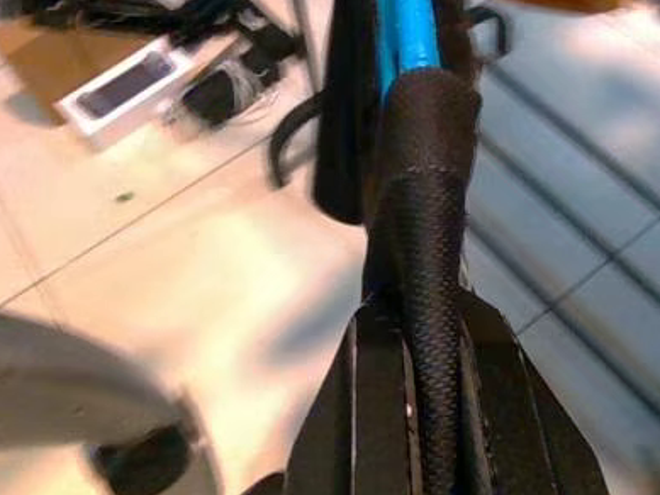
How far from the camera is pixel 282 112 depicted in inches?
48.58

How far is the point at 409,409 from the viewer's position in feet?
0.242

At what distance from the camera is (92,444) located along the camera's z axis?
1.829 ft

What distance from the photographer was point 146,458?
58.0 cm

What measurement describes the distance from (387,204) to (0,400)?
0.457 metres

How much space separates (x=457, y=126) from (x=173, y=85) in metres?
1.234

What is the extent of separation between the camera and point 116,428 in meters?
0.546

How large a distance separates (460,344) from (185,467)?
0.570m

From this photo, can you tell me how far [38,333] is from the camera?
50.1 centimetres

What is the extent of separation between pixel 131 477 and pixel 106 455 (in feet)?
0.098

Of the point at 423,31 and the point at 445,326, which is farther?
the point at 423,31

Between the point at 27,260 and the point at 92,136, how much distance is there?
24.1cm

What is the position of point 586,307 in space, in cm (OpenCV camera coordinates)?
(36.0, 8.4, 95.0)

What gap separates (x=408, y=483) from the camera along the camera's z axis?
0.218 feet

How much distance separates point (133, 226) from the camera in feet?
3.780

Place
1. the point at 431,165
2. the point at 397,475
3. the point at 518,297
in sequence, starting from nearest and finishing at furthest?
the point at 397,475 → the point at 431,165 → the point at 518,297

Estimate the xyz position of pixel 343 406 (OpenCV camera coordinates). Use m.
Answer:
(0.001, 0.017, 0.076)

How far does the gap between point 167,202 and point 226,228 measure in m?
0.124

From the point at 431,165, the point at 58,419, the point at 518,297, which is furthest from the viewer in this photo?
the point at 518,297

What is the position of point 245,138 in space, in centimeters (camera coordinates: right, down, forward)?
(-15.1, -19.6, 121.5)

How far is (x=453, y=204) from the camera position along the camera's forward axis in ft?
0.297

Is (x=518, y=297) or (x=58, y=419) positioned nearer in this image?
(x=58, y=419)
